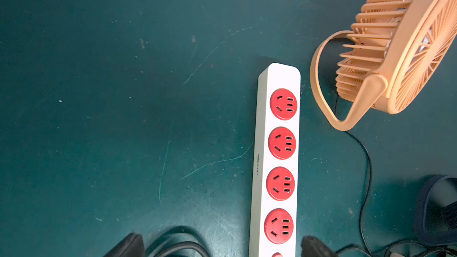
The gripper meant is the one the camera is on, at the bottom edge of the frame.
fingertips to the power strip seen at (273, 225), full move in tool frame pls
Move the gripper 5.5 cm right, 7.2 cm down and 7.1 cm forward.
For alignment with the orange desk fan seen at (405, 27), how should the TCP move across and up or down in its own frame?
It's 15.9 cm right and 10.5 cm up.
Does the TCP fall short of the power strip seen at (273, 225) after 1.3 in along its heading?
yes
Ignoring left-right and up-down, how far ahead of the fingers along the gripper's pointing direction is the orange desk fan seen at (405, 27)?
11.6 cm from the fingertips.
